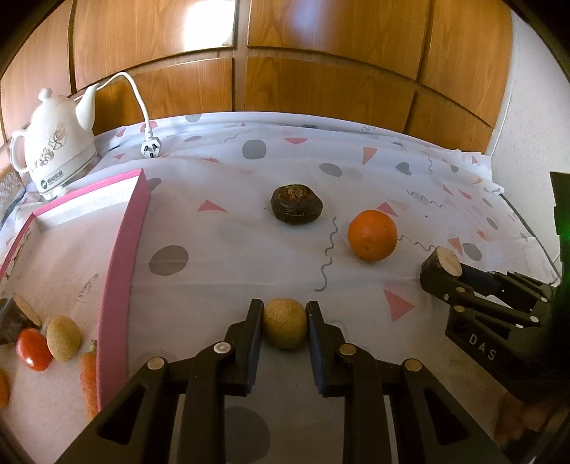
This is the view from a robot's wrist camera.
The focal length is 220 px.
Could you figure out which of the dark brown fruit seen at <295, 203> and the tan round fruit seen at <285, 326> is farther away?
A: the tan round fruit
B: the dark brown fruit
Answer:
B
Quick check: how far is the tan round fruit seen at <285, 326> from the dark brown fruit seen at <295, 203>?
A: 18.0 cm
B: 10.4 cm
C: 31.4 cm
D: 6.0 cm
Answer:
B
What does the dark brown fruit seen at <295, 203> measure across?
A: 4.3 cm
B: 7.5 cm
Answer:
A
